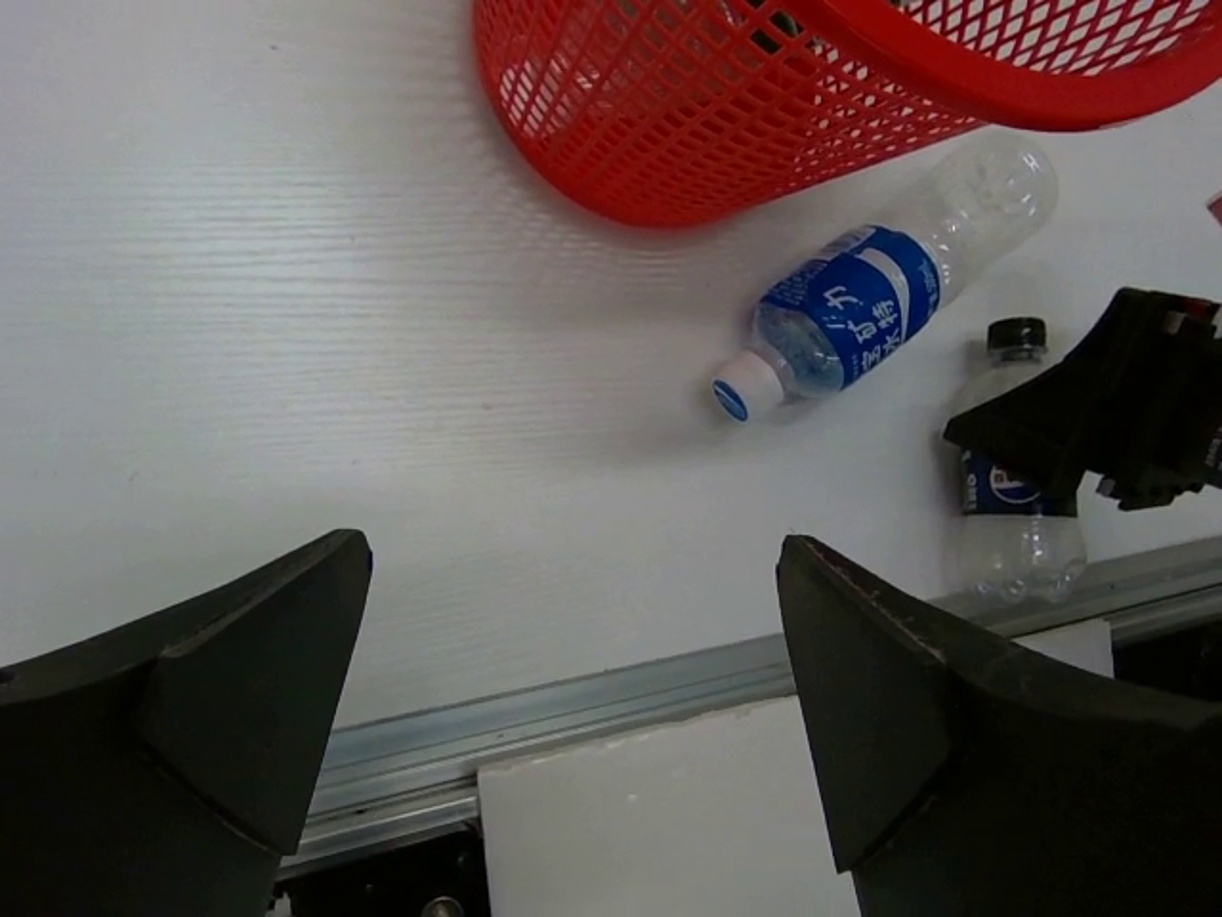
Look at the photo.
Question: gripper aperture needed for the bottle at (842, 314), in inches?
Answer: ~2.3 inches

